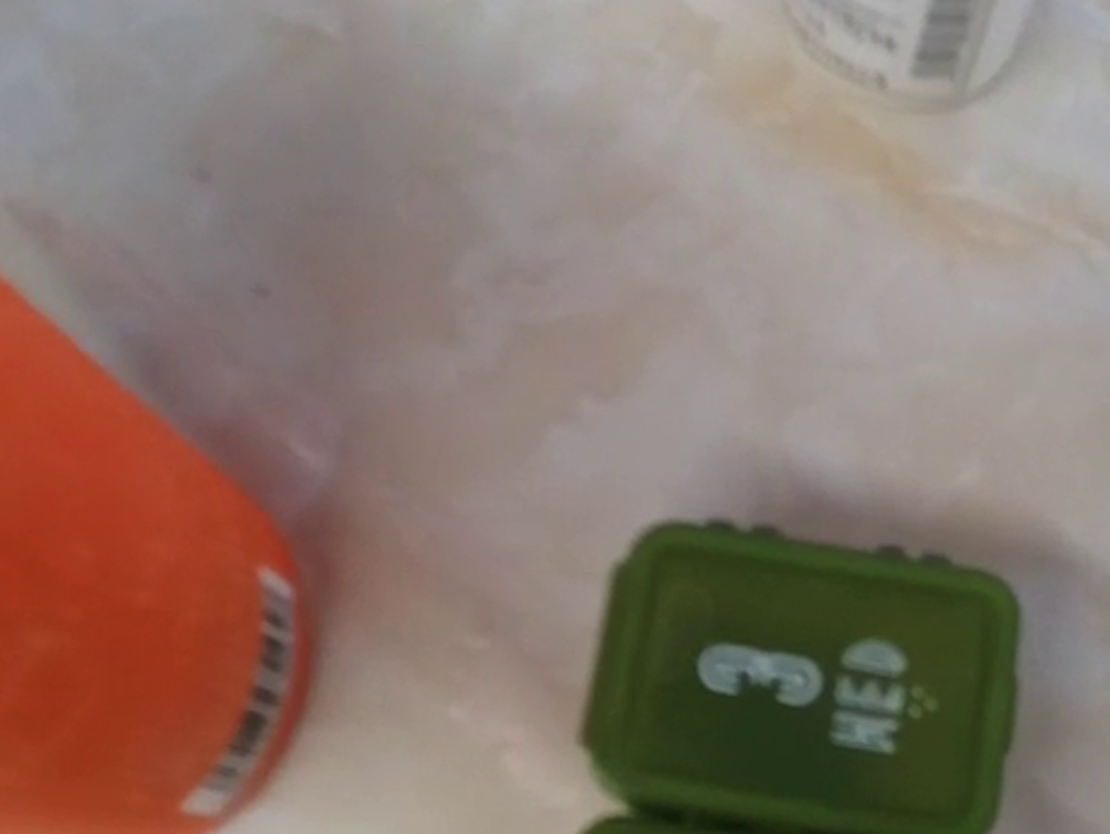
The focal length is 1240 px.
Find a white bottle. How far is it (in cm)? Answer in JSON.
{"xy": [919, 35], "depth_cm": 14.8}
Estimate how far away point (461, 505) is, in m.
0.151
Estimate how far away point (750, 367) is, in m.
0.156
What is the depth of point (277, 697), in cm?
13.4
